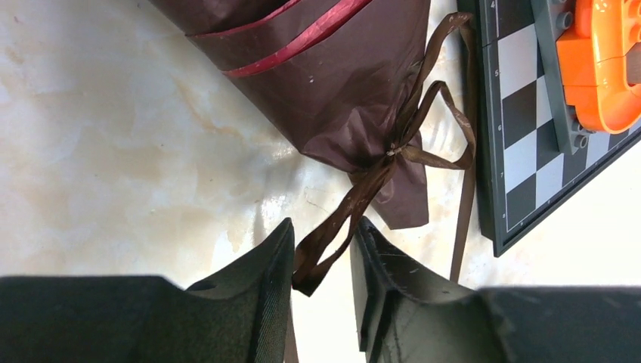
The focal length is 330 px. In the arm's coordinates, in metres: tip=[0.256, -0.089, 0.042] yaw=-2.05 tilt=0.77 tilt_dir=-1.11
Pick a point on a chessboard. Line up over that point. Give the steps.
Chessboard: pixel (533, 175)
Where the gripper would land: (325, 223)
Error right in the image ≈ 0.185 m
Error up in the image ≈ -0.002 m
Image right, in the arm's axes = (cos(yaw), sin(yaw)) = (cos(-2.05), sin(-2.05)) = (-0.461, -0.887)
Image up, in the arm's axes = (-sin(yaw), cos(yaw)) = (0.887, -0.461)
Move = error right × image right + error up × image up = 0.185 × (-0.461, -0.887) + (-0.002) × (0.887, -0.461) = (-0.087, -0.163) m
Target = tip + move = (0.256, -0.089) + (-0.087, -0.163) = (0.169, -0.252) m
Distance to move = √((-0.087)² + (-0.163)²) = 0.185 m
Lined up to begin with (within 0.02 m)? 0.185 ≥ 0.02, so no
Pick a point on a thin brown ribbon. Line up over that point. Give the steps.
Thin brown ribbon: pixel (310, 270)
Where the gripper would land: (325, 223)
Error right in the image ≈ -0.014 m
Error up in the image ≈ -0.014 m
Image right, in the arm's axes = (cos(yaw), sin(yaw)) = (cos(-2.05), sin(-2.05)) = (-0.461, -0.887)
Image up, in the arm's axes = (-sin(yaw), cos(yaw)) = (0.887, -0.461)
Move = error right × image right + error up × image up = -0.014 × (-0.461, -0.887) + (-0.014) × (0.887, -0.461) = (-0.006, 0.019) m
Target = tip + move = (0.256, -0.089) + (-0.006, 0.019) = (0.250, -0.070) m
Distance to move = √((-0.006)² + 0.019²) = 0.01992 m
Lined up to begin with (within 0.02 m)? 0.01992 < 0.02, so yes
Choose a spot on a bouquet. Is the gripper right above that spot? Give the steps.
Bouquet: pixel (326, 60)
Where the gripper would land: (325, 223)
Error right in the image ≈ -0.013 m
Error up in the image ≈ 0.069 m
Image right, in the arm's axes = (cos(yaw), sin(yaw)) = (cos(-2.05), sin(-2.05)) = (-0.461, -0.887)
Image up, in the arm's axes = (-sin(yaw), cos(yaw)) = (0.887, -0.461)
Move = error right × image right + error up × image up = -0.013 × (-0.461, -0.887) + 0.069 × (0.887, -0.461) = (0.067, -0.020) m
Target = tip + move = (0.256, -0.089) + (0.067, -0.020) = (0.323, -0.109) m
Distance to move = √(0.067² + (-0.020)²) = 0.070 m
Lined up (within 0.02 m)? 0.070 ≥ 0.02, so no
